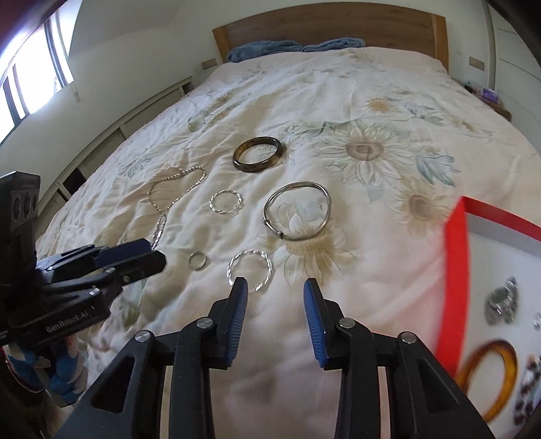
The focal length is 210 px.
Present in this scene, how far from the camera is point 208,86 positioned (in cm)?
97.2

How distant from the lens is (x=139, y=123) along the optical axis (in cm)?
125.9

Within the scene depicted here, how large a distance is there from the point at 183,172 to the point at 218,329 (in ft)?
0.963

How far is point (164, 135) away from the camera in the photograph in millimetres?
531

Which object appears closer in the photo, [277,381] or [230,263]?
[277,381]

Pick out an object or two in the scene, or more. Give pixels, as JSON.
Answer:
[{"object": "amber bangle", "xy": [490, 378]}, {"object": "twisted silver hoop", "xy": [250, 266]}, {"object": "silver bangle", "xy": [297, 211]}, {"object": "red jewelry box", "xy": [456, 270]}, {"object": "dark brown bangle", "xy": [258, 154]}]

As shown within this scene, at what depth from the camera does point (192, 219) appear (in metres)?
0.238

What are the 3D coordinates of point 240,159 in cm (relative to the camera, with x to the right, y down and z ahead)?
(-5.2, -10.5, 29.7)

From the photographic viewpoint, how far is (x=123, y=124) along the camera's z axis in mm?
1119

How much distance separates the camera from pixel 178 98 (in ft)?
5.082

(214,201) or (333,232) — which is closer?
(333,232)

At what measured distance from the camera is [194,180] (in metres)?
0.294

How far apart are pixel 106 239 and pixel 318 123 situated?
0.384 m

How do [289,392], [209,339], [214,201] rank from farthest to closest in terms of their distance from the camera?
[214,201] > [289,392] > [209,339]

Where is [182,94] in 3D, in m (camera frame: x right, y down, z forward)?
(-0.914, -1.327, 1.576)

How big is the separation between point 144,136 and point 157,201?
588mm

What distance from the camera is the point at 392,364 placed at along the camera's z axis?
58 millimetres

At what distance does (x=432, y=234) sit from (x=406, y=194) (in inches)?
2.07
